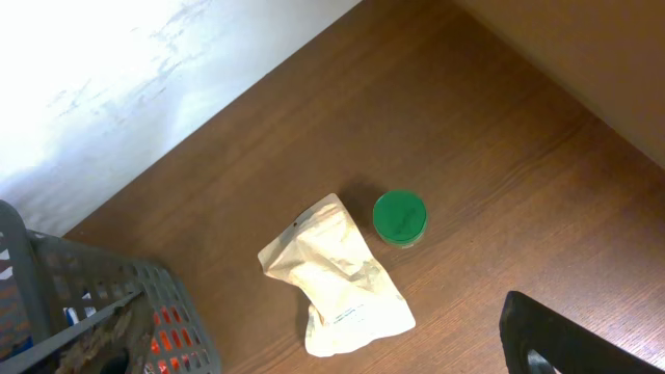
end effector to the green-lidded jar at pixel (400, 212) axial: 294 millimeters.
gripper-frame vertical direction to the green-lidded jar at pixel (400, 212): Down.
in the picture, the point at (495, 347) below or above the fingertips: Below.
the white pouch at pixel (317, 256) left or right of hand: Left.
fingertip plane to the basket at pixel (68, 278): 181 millimeters.
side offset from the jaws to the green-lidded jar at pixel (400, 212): 85 millimeters right.
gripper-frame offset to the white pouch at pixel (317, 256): 19 millimeters left, then 213 millimeters down, then 316 millimeters forward.
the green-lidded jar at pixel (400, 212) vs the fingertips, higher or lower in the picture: Higher.
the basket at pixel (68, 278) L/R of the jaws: Left.
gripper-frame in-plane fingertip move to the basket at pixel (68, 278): 252 millimeters left, then 143 millimeters down.
